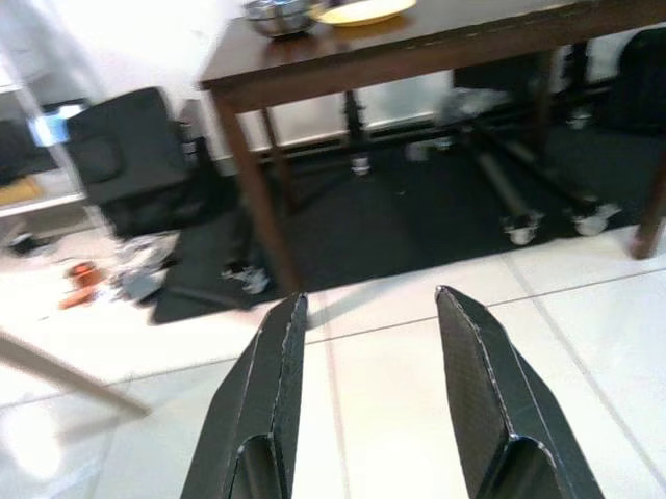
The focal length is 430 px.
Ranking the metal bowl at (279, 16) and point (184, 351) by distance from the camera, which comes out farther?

point (184, 351)

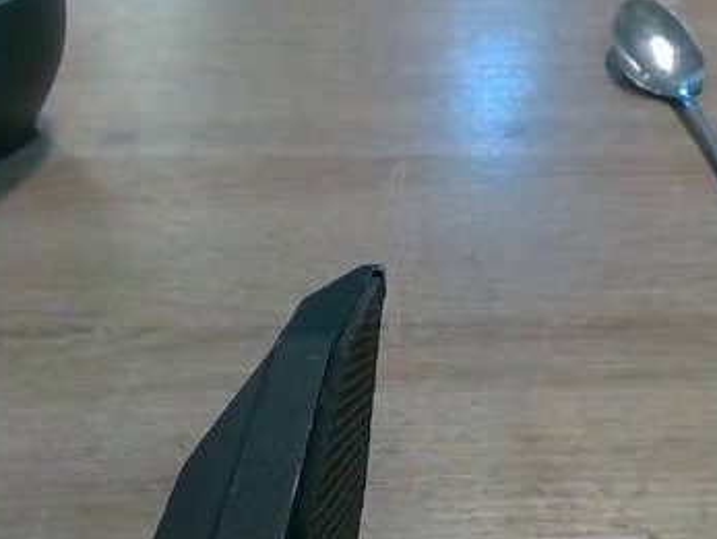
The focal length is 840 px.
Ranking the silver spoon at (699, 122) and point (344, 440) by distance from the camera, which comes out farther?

silver spoon at (699, 122)

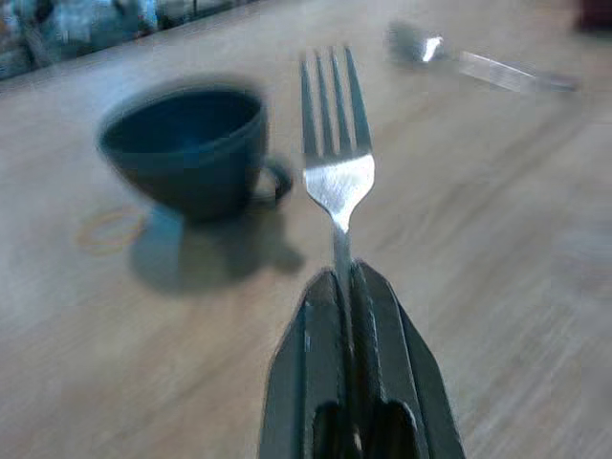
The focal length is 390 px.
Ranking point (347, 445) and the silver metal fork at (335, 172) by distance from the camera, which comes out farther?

silver metal fork at (335, 172)

